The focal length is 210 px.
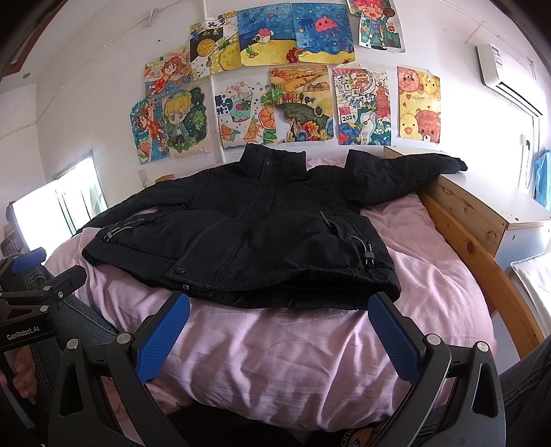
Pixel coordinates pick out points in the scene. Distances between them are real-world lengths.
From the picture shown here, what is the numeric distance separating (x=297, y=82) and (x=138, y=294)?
0.93m

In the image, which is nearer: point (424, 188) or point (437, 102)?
point (424, 188)

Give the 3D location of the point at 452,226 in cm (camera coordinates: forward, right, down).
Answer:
(38.1, 41.9, -1.2)

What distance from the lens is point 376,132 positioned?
81.2 centimetres

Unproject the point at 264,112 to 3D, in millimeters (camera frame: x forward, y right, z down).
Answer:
(827, -55, -518)

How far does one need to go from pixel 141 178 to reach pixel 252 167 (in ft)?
2.57

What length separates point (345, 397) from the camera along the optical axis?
16.1 cm

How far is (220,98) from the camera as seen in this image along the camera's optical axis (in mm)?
804

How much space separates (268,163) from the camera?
2.394 ft

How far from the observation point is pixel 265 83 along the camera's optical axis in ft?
2.48

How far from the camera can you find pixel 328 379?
6.89 inches

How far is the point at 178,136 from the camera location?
907 mm

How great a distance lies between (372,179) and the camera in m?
0.54

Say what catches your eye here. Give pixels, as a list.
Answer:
- wooden bed rail (481, 264)
- white-topped cabinet (499, 203)

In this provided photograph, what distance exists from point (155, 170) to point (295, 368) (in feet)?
3.85

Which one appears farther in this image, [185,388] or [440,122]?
[440,122]

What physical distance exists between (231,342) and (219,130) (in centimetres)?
91.6

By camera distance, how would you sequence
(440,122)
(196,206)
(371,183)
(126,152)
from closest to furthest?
(371,183) < (196,206) < (440,122) < (126,152)
